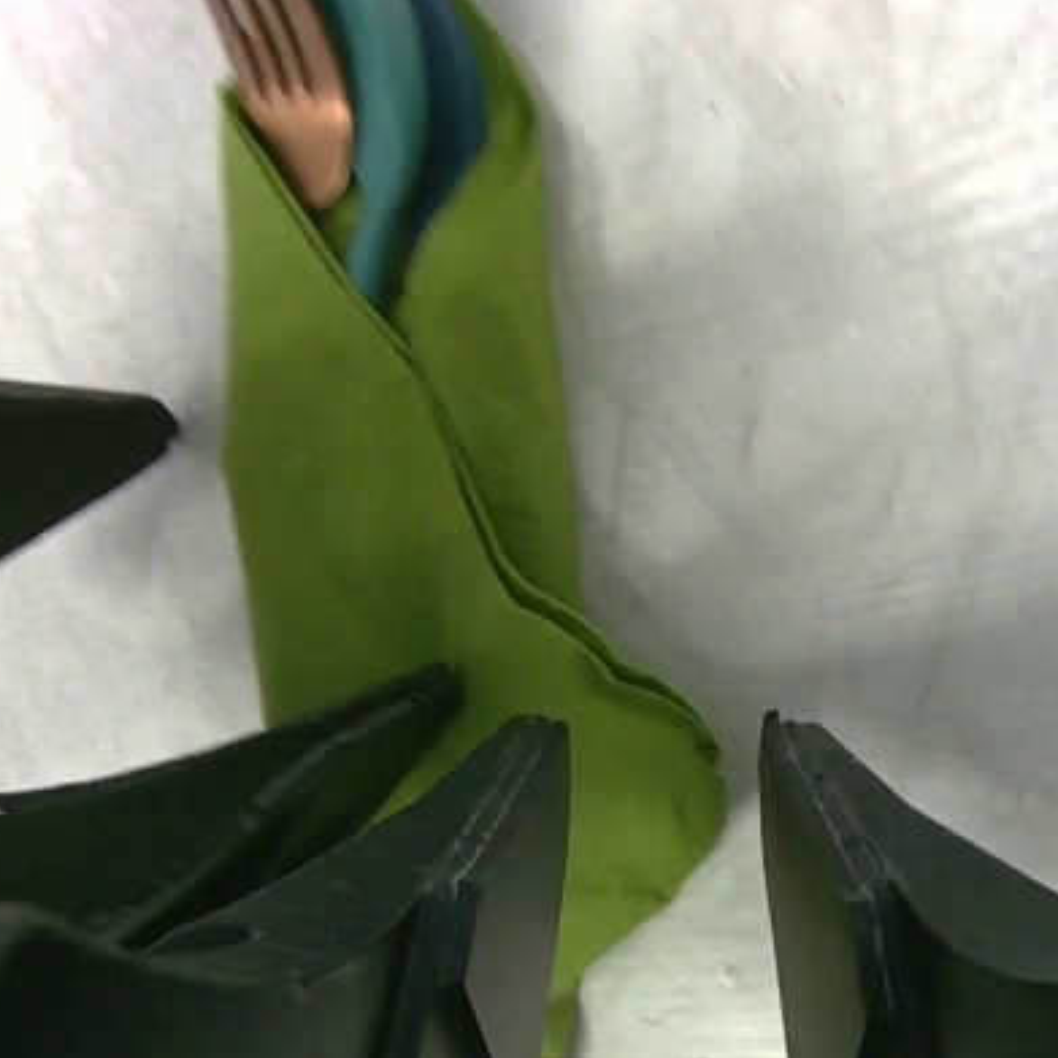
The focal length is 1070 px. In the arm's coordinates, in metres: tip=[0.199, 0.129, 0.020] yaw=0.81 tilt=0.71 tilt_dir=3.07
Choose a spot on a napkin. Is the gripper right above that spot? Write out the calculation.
Napkin: at (396, 450)
Going straight down, the gripper lands at: (715, 670)
Offset right in the picture ≈ -0.049 m
Offset up in the picture ≈ 0.032 m
Picture right, in the arm's axes = (cos(yaw), sin(yaw)) = (cos(0.81), sin(0.81)) = (0.689, 0.724)
Picture up, in the arm's axes = (-sin(yaw), cos(yaw)) = (-0.724, 0.689)
Move = offset right × picture right + offset up × picture up = -0.049 × (0.689, 0.724) + 0.032 × (-0.724, 0.689) = (-0.057, -0.013) m
Goal = tip + move = (0.199, 0.129) + (-0.057, -0.013) = (0.142, 0.116) m
Distance to move = √((-0.057)² + (-0.013)²) = 0.058 m
Lined up (within 0.02 m)? 0.058 ≥ 0.02, so no
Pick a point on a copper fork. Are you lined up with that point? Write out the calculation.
Copper fork: at (271, 28)
Going straight down, the gripper lands at: (715, 670)
Offset right in the picture ≈ -0.073 m
Offset up in the picture ≈ 0.094 m
Picture right, in the arm's axes = (cos(yaw), sin(yaw)) = (cos(0.81), sin(0.81)) = (0.689, 0.724)
Picture up, in the arm's axes = (-sin(yaw), cos(yaw)) = (-0.724, 0.689)
Move = offset right × picture right + offset up × picture up = -0.073 × (0.689, 0.724) + 0.094 × (-0.724, 0.689) = (-0.118, 0.012) m
Goal = tip + move = (0.199, 0.129) + (-0.118, 0.012) = (0.081, 0.141) m
Distance to move = √((-0.118)² + 0.012²) = 0.119 m
Lined up (within 0.02 m)? 0.119 ≥ 0.02, so no
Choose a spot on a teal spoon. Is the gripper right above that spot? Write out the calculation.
Teal spoon: at (391, 144)
Going straight down, the gripper lands at: (715, 670)
Offset right in the picture ≈ -0.050 m
Offset up in the picture ≈ 0.077 m
Picture right, in the arm's axes = (cos(yaw), sin(yaw)) = (cos(0.81), sin(0.81)) = (0.689, 0.724)
Picture up, in the arm's axes = (-sin(yaw), cos(yaw)) = (-0.724, 0.689)
Move = offset right × picture right + offset up × picture up = -0.050 × (0.689, 0.724) + 0.077 × (-0.724, 0.689) = (-0.090, 0.017) m
Goal = tip + move = (0.199, 0.129) + (-0.090, 0.017) = (0.109, 0.146) m
Distance to move = √((-0.090)² + 0.017²) = 0.092 m
Lined up (within 0.02 m)? 0.092 ≥ 0.02, so no
